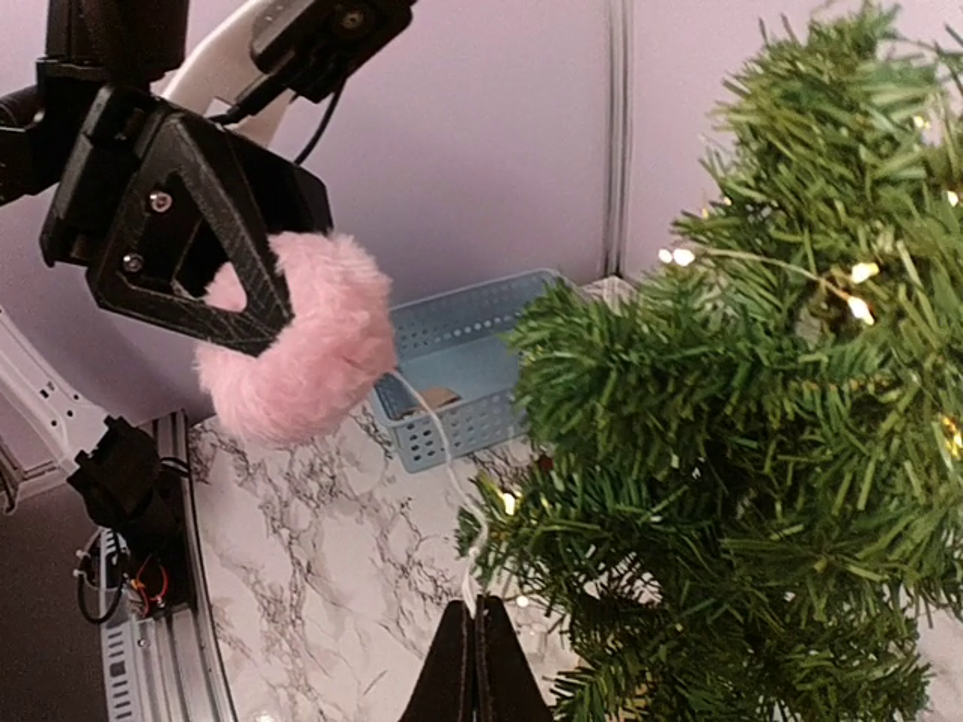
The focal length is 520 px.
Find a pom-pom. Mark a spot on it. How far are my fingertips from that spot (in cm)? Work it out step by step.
Where the fingertips would meet: pixel (474, 619), depth ≈ 9.4 cm
Pom-pom: pixel (301, 354), depth ≈ 11.4 cm
Ahead = object depth - fingertip depth = 11.4 - 9.4 = 2.0 cm
Right of the fingertips ≈ -3.9 cm
Down from the fingertips ≈ -5.2 cm
Total distance = √(ahead² + right² + down²) = √(2.0² + (-3.9)² + (-5.2)²) = 6.8 cm
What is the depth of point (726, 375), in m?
0.128
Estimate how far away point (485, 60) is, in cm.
61.1
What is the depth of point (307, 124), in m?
0.546
